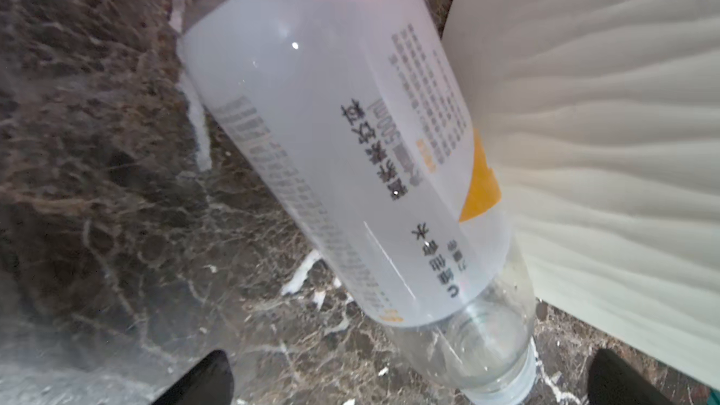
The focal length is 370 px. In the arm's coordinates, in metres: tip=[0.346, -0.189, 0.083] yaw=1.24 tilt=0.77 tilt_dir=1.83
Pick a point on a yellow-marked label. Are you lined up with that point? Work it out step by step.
Yellow-marked label: pixel (483, 192)
Where the gripper would land if it went straight down: (294, 285)
Error right in the picture: about 0.032 m
Error up in the picture: about 0.040 m
Picture right, in the arm's axes = (cos(yaw), sin(yaw)) = (cos(1.24), sin(1.24)) = (0.325, 0.946)
Picture up, in the arm's axes = (-sin(yaw), cos(yaw)) = (-0.946, 0.325)
Move = error right * picture right + error up * picture up = 0.032 * (0.325, 0.946) + 0.040 * (-0.946, 0.325) = (-0.027, 0.043) m
Target = tip + move = (0.346, -0.189) + (-0.027, 0.043) = (0.319, -0.146) m
Distance to move = sqrt((-0.027)^2 + 0.043^2) = 0.051 m
Lined up (within 0.02 m)? 0.051 >= 0.02, so no
